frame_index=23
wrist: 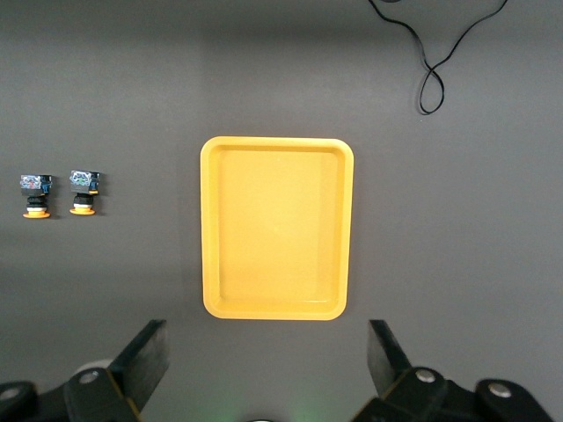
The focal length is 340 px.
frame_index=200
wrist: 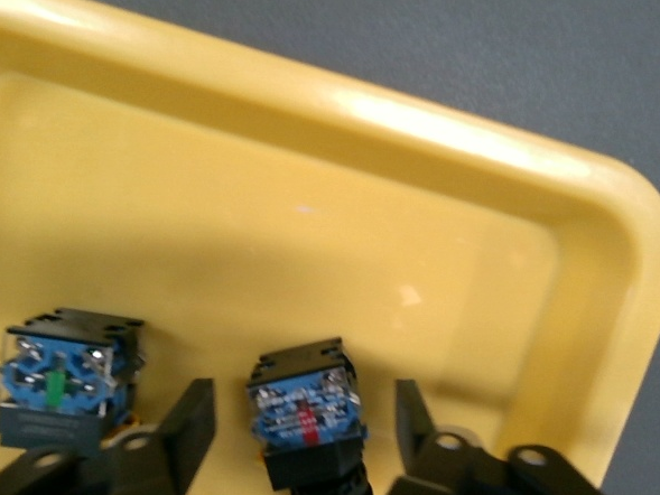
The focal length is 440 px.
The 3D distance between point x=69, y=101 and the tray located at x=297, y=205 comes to 8.8 centimetres.
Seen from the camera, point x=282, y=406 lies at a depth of 14.0 centimetres.
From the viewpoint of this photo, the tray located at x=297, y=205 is 16.0 centimetres away.
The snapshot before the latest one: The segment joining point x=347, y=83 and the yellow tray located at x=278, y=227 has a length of 28.5 centimetres.
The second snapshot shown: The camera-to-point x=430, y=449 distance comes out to 10.9 centimetres.
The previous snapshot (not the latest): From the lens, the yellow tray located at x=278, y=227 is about 63.8 centimetres away.
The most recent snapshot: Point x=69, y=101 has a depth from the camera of 15.1 centimetres.
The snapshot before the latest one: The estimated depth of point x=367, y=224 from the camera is 63.8 centimetres.
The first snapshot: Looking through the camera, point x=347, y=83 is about 59.8 centimetres away.
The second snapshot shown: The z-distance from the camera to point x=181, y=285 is 16.3 centimetres.
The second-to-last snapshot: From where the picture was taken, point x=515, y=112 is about 60.4 centimetres away.
